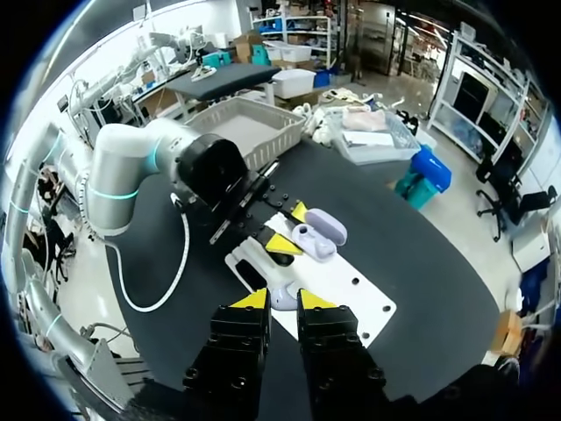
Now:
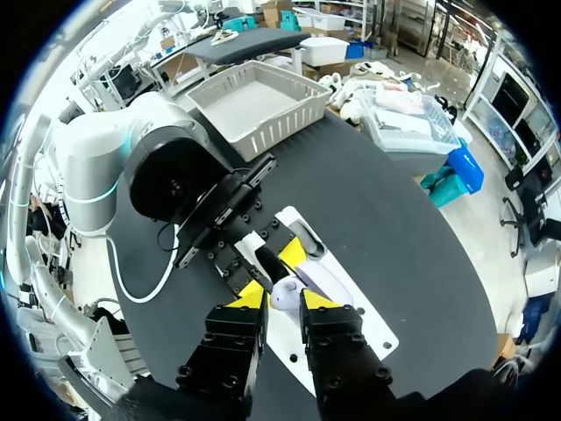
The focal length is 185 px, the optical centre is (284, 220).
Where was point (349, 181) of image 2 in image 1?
[326, 187]
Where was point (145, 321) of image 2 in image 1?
[152, 330]
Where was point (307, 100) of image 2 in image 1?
[287, 128]
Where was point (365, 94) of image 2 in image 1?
[332, 119]
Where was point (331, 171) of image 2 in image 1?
[311, 181]
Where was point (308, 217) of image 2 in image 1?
hidden
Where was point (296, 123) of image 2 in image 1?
[279, 147]
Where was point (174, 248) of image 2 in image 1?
[183, 255]
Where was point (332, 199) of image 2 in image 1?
[315, 202]
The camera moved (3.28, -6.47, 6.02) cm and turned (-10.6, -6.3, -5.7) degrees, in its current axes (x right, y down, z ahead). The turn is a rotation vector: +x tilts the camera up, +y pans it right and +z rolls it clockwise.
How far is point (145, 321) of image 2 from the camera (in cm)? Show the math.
In image 1: (152, 330)
Lens distortion: too large to triangulate
Depth ≈ 26.3 cm
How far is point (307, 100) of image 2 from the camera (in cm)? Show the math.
In image 1: (287, 128)
Lens distortion: too large to triangulate
Depth ≈ 29.7 cm
